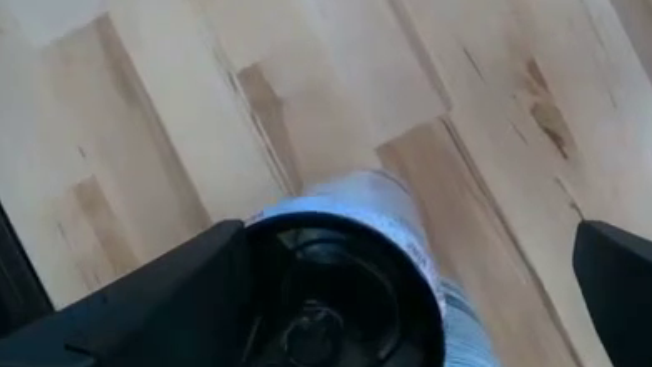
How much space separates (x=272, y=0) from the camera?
0.261m

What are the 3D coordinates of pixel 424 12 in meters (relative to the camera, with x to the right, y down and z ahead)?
(0.048, -0.082, 0.253)

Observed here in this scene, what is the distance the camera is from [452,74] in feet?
0.834

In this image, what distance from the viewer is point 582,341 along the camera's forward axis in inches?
10.22

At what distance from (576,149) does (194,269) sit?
0.220 m

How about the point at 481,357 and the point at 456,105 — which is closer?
the point at 481,357

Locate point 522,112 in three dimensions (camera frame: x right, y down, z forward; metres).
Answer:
(0.095, -0.034, 0.252)

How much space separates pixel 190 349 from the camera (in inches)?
3.24

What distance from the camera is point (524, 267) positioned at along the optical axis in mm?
259

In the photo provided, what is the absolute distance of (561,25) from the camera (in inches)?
9.65

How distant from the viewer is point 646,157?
0.809 ft

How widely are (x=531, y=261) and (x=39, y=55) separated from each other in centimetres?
26.6

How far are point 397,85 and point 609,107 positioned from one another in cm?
10.2

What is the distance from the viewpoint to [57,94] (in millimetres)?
280

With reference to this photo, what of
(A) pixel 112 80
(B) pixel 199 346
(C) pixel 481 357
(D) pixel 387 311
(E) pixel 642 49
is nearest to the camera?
(B) pixel 199 346

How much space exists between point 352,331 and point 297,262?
1.9cm

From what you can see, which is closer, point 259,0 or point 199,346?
point 199,346

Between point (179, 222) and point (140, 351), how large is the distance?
0.708 ft

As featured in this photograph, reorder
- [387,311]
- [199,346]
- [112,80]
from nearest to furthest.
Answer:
[199,346] < [387,311] < [112,80]

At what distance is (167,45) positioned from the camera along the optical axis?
10.65 inches

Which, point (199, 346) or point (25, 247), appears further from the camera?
point (25, 247)

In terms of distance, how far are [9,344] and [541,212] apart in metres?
0.237

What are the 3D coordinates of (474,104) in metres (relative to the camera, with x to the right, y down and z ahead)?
(0.072, -0.038, 0.254)
